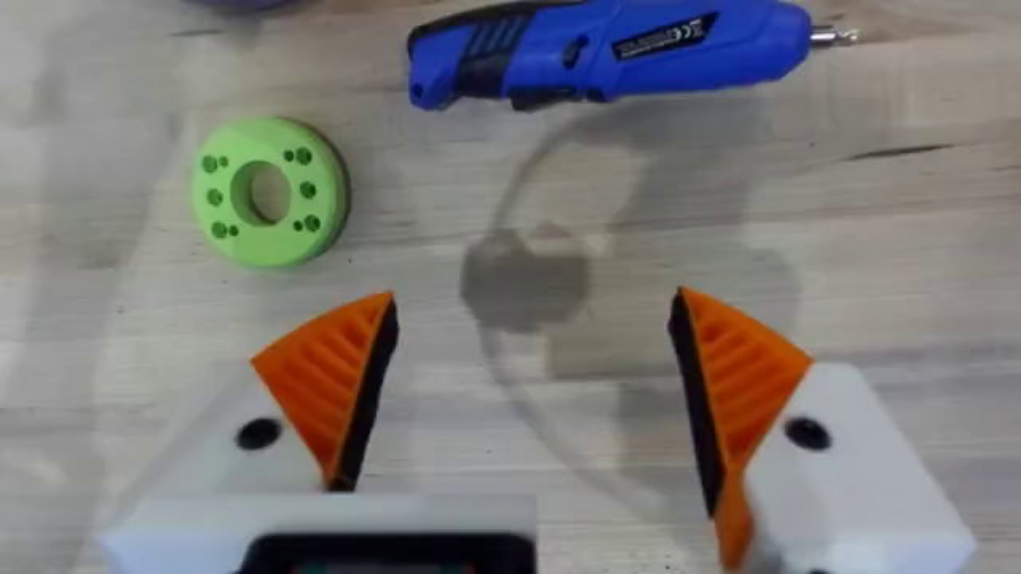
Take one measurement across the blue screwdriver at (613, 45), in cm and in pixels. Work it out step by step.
Physical size ≈ 20.0 cm
Edge pixels: (408, 68), (811, 24)
Size in pixels = √((811 - 408)² + (68 - 24)²) = 405 px
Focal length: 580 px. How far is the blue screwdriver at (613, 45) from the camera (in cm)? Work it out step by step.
Depth = focal length × physical size / size in pixels = 580 × 20.0 / 405 = 28.6 cm
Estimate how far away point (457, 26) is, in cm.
30.2
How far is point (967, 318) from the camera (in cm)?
32.8
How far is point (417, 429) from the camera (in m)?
0.373
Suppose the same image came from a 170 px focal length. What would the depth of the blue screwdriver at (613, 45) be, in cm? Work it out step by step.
Depth = focal length × physical size / size in pixels = 170 × 20.0 / 405 = 8.4 cm
